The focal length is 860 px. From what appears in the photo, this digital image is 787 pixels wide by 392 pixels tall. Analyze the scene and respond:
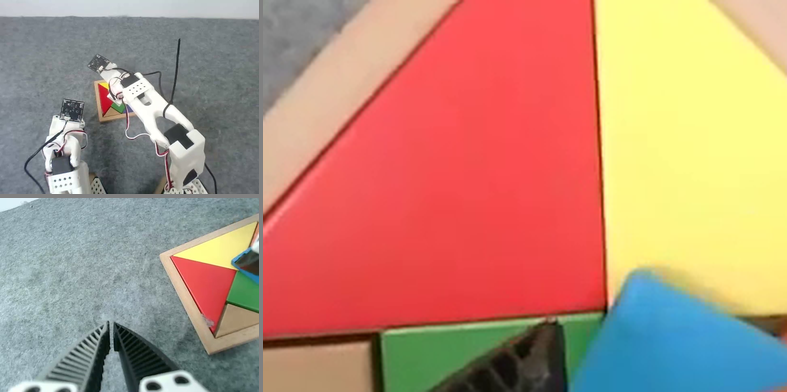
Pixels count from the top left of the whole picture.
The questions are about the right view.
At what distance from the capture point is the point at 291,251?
13.8 centimetres

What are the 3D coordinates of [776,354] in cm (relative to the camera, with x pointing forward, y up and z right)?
(13.1, -2.5, 3.9)

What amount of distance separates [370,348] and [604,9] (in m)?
0.06

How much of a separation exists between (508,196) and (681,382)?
40 mm

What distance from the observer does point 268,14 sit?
145mm

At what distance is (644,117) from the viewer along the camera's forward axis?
13.6 cm

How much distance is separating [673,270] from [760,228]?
16mm

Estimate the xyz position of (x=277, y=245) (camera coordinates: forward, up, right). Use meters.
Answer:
(0.138, -0.008, -0.037)

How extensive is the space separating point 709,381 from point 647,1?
0.06 meters

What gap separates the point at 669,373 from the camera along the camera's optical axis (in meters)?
0.13

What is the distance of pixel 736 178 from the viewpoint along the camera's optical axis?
0.449 ft

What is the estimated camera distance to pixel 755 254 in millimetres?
138

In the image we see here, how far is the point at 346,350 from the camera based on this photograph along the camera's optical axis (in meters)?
0.14

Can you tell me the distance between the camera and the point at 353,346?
0.14 metres
